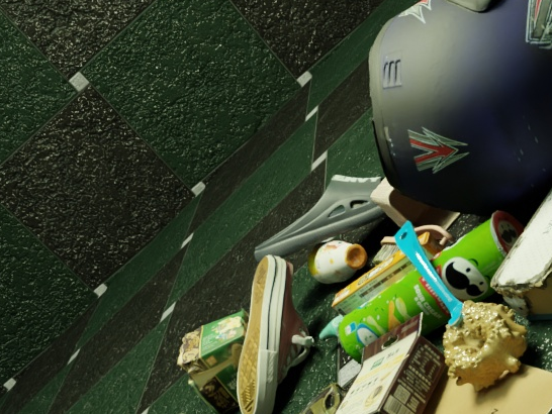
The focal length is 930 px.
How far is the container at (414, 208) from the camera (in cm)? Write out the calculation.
Opposite edges: (372, 191), (449, 227)
Physical span across the line of sight ≈ 11.2 cm
Span in the image = √((449 - 372)² + (227 - 191)²) = 85 px
Depth = focal length × physical span / span in the image = 930 × 11.2 / 85 = 122.5 cm
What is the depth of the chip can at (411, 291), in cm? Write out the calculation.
Opposite edges: (343, 349), (522, 231)
Physical span across the line of sight ≈ 23.1 cm
Span in the image = √((522 - 343)² + (349 - 231)²) = 214 px
Depth = focal length × physical span / span in the image = 930 × 23.1 / 214 = 100.4 cm
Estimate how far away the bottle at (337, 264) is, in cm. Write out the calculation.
Opposite edges: (308, 262), (367, 262)
Physical span across the line of sight ≈ 8.5 cm
Span in the image = 367 - 308 = 59 px
Depth = focal length × physical span / span in the image = 930 × 8.5 / 59 = 134.0 cm
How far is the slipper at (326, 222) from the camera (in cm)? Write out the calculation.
Opposite edges: (253, 255), (378, 205)
Physical span across the line of sight ≈ 19.7 cm
Span in the image = √((378 - 253)² + (255 - 205)²) = 135 px
Depth = focal length × physical span / span in the image = 930 × 19.7 / 135 = 135.7 cm
